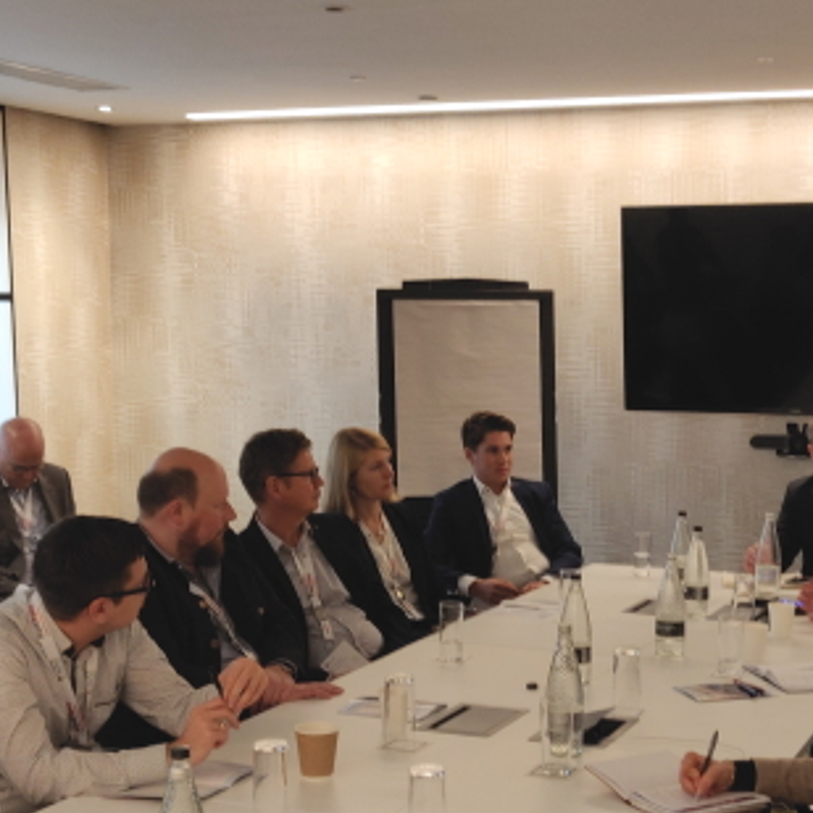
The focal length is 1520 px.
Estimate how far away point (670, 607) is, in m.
3.966
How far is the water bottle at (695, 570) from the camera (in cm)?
469.4
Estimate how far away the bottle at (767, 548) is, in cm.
522.6
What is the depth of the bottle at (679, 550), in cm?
514.7
